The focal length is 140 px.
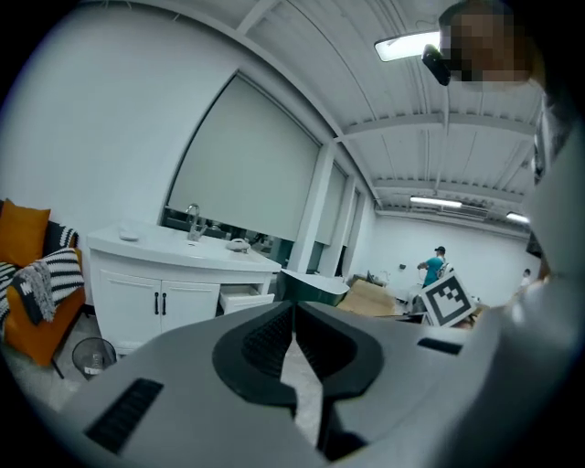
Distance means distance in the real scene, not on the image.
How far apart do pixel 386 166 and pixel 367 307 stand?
281.8 cm

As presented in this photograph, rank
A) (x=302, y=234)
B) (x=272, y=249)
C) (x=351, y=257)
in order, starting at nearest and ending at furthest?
1. (x=302, y=234)
2. (x=272, y=249)
3. (x=351, y=257)

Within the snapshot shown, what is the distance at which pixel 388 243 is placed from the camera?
389.3 centimetres

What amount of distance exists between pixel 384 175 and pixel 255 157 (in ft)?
9.968

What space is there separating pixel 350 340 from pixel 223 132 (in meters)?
1.623

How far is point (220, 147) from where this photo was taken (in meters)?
1.110

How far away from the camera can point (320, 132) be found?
1.820m

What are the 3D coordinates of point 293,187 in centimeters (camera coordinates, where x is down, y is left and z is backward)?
(-61.9, -1.8, -182.7)

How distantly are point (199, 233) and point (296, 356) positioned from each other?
131.6 centimetres

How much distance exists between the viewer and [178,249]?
1.917 feet

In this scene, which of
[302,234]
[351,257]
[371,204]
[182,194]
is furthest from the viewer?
[371,204]

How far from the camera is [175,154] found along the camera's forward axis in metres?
0.739

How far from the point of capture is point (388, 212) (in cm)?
388.1

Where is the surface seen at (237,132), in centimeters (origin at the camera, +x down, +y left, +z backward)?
(-102.9, 56.7, -117.8)

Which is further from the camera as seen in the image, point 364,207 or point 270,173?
point 364,207

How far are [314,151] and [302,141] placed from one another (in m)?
0.304

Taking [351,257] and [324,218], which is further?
[351,257]

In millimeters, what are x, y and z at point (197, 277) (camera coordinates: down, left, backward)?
(220, 470, -591)

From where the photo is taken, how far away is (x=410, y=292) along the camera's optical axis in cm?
295.9

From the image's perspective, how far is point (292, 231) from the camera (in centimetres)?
193.4

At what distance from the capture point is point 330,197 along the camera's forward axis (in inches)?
97.89

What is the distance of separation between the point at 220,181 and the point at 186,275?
0.960 meters
